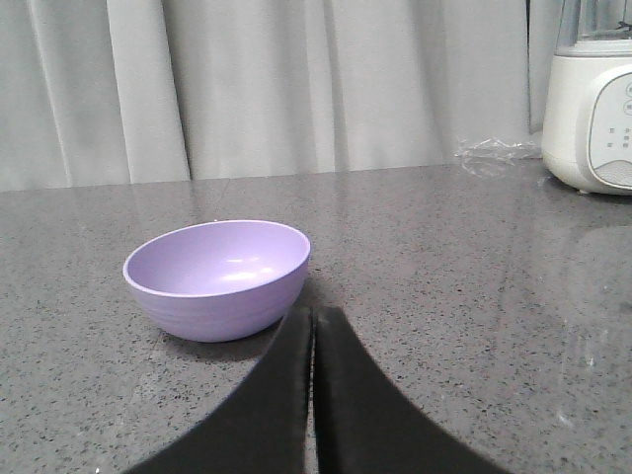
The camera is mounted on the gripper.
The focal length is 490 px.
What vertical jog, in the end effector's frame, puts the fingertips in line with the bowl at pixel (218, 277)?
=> down 11.8 cm
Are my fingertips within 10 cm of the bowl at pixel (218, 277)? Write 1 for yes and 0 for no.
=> 0
